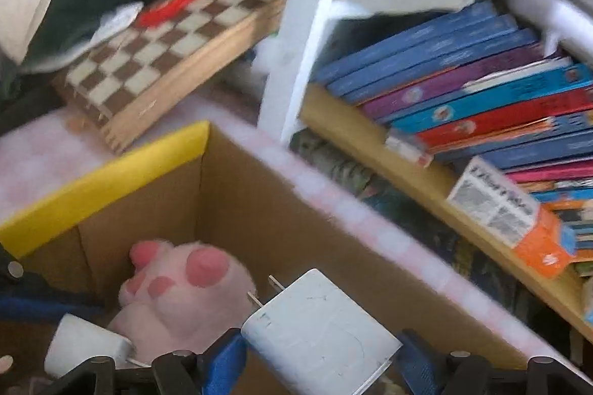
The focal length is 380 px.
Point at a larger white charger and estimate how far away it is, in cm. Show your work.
Pixel: (320, 345)
Opposite edges: (281, 380), (357, 304)
Size in pixels = √((357 − 281)² + (380 − 304)²) = 107 px
Actual size ≈ 4.0 cm
Depth = focal length × actual size / size in pixels = 380 × 4.0 / 107 = 14.2 cm
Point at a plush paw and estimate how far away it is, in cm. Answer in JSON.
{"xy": [180, 289], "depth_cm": 18.5}
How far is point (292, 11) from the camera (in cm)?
31.9
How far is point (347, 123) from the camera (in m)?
0.415
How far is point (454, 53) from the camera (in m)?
0.340
